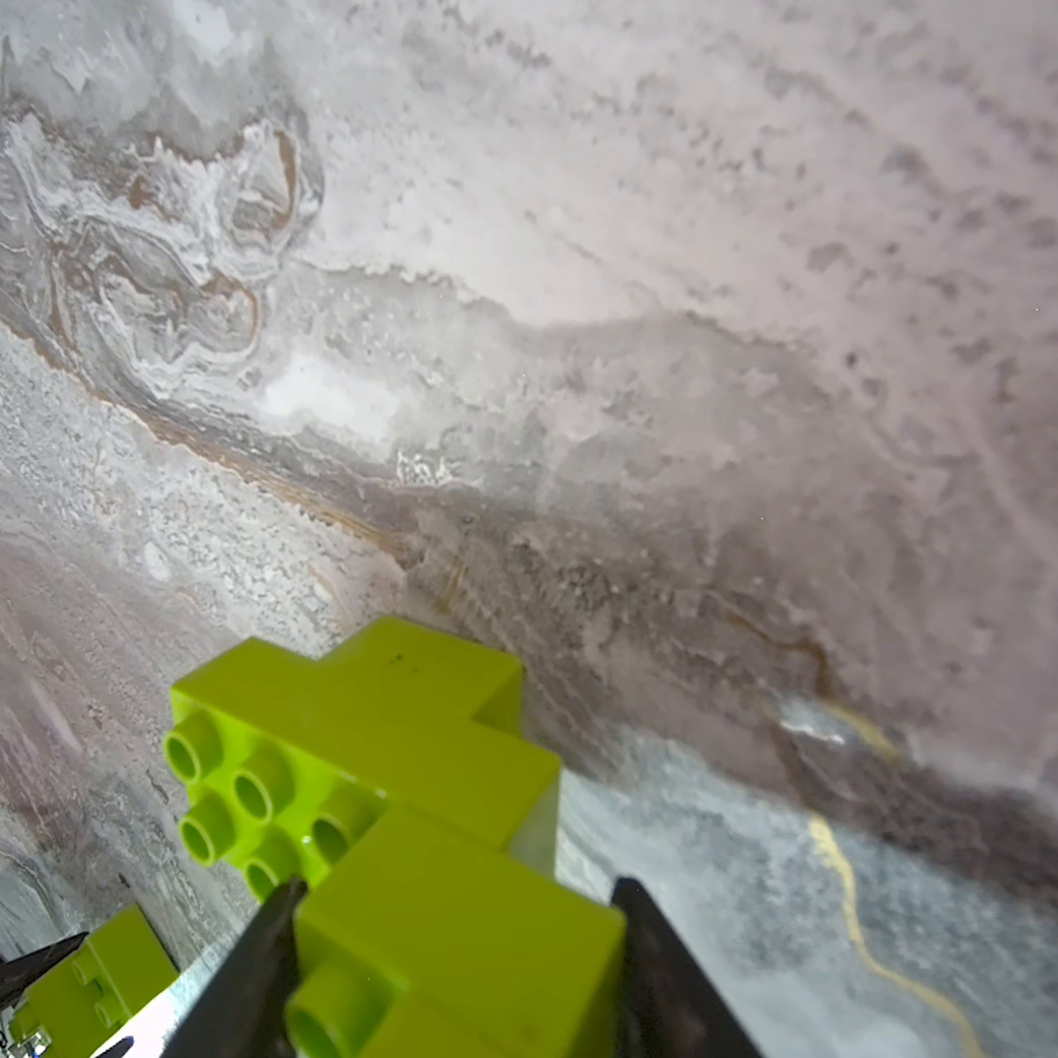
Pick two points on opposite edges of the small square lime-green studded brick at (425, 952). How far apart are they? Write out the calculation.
True size ≈ 3.6 cm
Endpoints: (296, 939), (620, 973)
Size in the image = √((620 − 296)² + (973 − 939)²) = 326 px
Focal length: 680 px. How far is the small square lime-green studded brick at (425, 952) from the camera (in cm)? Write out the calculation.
Distance from the camera = focal length × true size ÷ size in the image = 680 × 3.6 ÷ 326 = 7.5 cm
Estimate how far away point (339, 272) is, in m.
0.120
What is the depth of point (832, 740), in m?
0.095
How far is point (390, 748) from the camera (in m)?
0.103
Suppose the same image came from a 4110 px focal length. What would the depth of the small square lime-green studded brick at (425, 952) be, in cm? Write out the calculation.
Distance from the camera = focal length × true size ÷ size in the image = 4110 × 3.6 ÷ 326 = 45.4 cm
